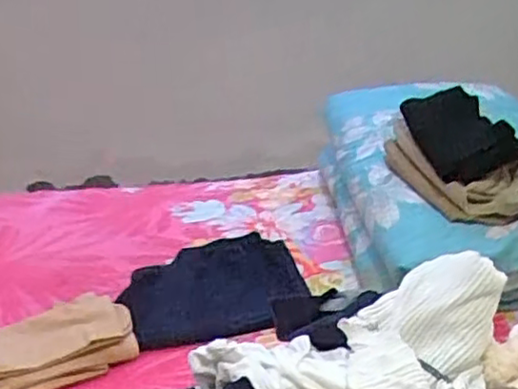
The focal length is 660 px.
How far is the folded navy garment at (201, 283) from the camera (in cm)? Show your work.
Edges: (116, 302), (294, 262)
Physical size ≈ 28.6 cm
Apparent size = sqrt((294 - 116)^2 + (302 - 262)^2) = 182 px
Distance from the camera = focal length * physical size / apparent size = 660 * 28.6 / 182 = 103.7 cm
